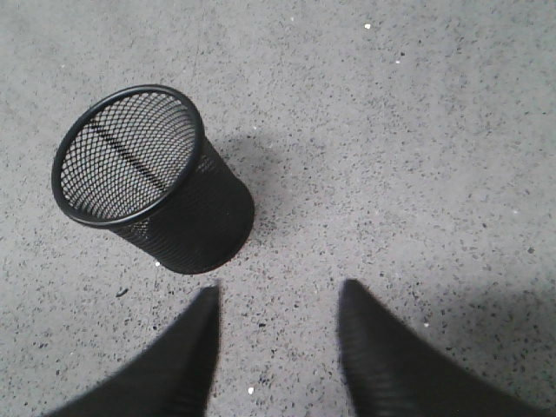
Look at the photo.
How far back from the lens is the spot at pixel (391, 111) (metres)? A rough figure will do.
0.31m from the camera.

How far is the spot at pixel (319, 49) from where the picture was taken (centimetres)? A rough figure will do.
Approximately 35cm.

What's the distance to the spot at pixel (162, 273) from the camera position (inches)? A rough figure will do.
Maybe 12in.

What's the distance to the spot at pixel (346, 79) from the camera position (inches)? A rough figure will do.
The spot at pixel (346, 79) sits about 13in away.

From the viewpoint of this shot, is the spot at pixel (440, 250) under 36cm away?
Yes

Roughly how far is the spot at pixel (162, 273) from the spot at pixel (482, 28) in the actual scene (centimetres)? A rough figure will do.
Somewhere around 29cm.

